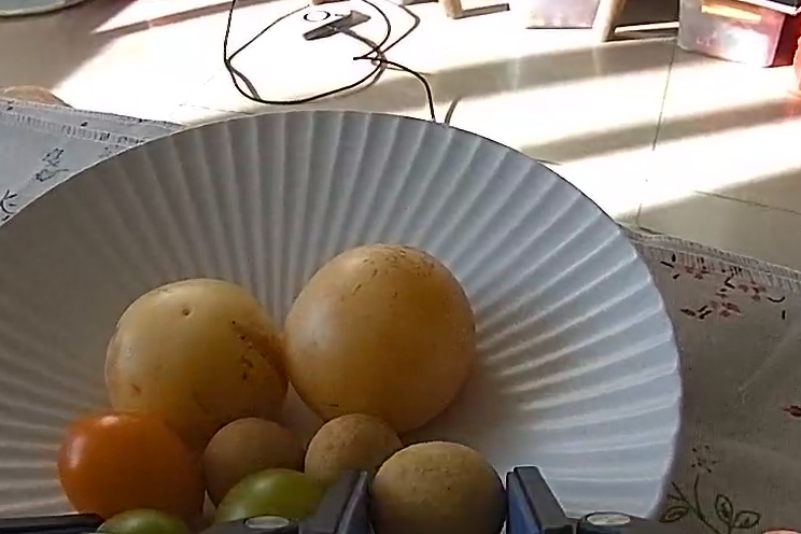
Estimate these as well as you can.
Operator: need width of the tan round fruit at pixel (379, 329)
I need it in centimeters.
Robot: For the tan round fruit at pixel (379, 329), the width is 4.8 cm.
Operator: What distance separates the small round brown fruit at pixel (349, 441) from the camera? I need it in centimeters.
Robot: The depth of the small round brown fruit at pixel (349, 441) is 17.9 cm.
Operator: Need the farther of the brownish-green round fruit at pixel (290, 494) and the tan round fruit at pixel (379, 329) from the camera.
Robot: In this photo, of the brownish-green round fruit at pixel (290, 494) and the tan round fruit at pixel (379, 329), the more distant one is the tan round fruit.
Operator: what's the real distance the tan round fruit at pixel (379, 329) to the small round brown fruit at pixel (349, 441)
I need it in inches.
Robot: The distance of the tan round fruit at pixel (379, 329) from the small round brown fruit at pixel (349, 441) is about 1.1 in.
